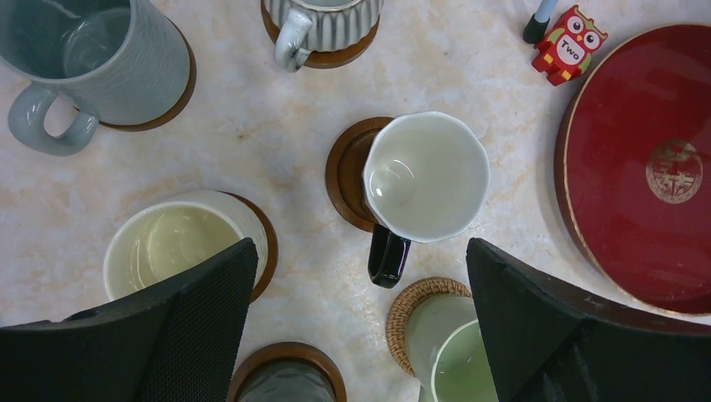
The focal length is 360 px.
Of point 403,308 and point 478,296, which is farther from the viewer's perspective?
point 403,308

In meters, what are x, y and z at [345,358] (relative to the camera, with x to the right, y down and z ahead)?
(-0.015, 0.148, 0.340)

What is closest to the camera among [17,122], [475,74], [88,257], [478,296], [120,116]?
[478,296]

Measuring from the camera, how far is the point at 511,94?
14.53 inches

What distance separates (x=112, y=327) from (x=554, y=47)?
1.370 feet

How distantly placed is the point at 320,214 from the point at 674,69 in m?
0.417

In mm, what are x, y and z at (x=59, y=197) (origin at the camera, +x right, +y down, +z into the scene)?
(-260, -3, 307)

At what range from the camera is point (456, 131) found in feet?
0.783

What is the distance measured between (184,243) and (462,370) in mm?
277

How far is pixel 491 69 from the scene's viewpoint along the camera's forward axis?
36.6 cm

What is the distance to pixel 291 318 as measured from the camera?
0.334m

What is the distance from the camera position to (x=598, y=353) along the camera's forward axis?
0.068 meters

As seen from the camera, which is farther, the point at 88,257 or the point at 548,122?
the point at 548,122

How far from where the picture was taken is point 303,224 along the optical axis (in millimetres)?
337

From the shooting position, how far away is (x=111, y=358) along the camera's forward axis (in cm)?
6.2

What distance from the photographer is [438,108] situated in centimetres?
35.7

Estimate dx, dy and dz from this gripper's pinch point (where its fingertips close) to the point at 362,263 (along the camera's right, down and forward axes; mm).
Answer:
(1, 40, 195)

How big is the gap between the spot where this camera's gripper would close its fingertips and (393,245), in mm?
93

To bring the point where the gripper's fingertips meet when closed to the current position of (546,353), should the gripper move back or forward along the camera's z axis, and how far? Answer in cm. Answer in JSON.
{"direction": "back", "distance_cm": 6.3}

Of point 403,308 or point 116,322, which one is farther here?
point 403,308

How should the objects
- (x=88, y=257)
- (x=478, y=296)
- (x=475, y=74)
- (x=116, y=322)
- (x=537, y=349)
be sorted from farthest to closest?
1. (x=475, y=74)
2. (x=88, y=257)
3. (x=478, y=296)
4. (x=537, y=349)
5. (x=116, y=322)

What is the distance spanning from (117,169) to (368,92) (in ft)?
0.773

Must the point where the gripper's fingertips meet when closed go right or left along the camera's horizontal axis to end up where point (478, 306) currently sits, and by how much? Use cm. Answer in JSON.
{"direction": "right", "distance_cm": 4.4}

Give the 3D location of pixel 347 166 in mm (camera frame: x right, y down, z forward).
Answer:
(-13, -32, 335)

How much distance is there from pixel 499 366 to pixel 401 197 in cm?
23.7

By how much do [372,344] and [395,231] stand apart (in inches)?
6.60

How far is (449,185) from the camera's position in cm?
28.1
